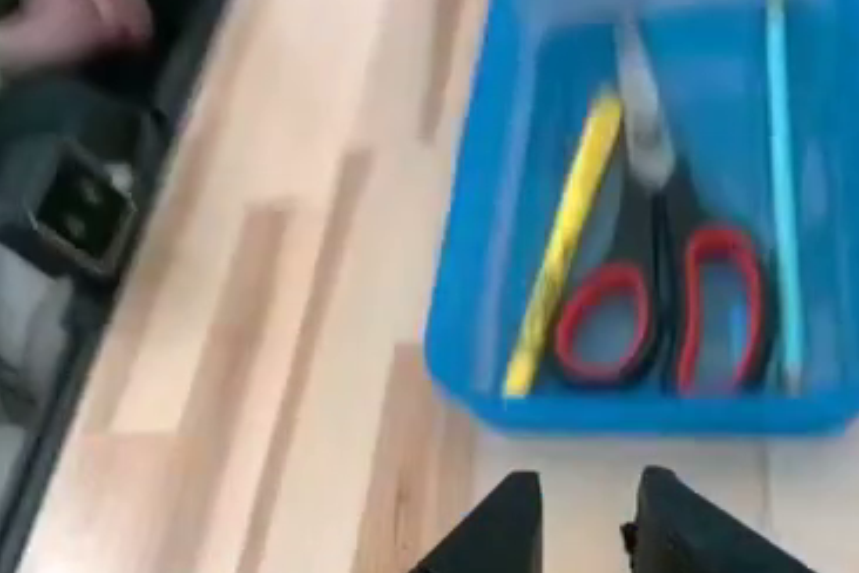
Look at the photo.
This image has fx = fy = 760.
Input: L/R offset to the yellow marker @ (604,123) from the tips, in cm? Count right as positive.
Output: +2.4
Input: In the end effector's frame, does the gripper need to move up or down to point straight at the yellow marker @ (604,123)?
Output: up
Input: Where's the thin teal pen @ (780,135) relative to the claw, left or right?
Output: right
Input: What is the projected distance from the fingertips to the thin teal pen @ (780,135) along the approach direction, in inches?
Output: 7.7
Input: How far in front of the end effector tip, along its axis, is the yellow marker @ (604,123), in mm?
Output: 219
